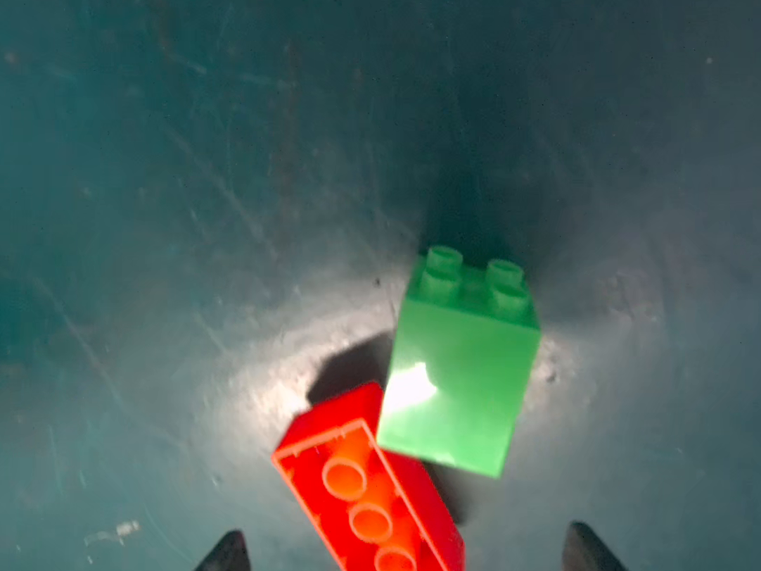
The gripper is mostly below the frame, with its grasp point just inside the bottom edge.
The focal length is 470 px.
What move in the plane at right angles to the fingers makes the tool tip face the small square green studded brick head-on?
=> Right: 1.7 centimetres, up: 2.8 centimetres.
Please find the distance between the red lego and the gripper's fingertips.
=> Approximately 4.5 centimetres.
How far to go forward till I'm level with the small square green studded brick?
=> Approximately 2.8 centimetres.
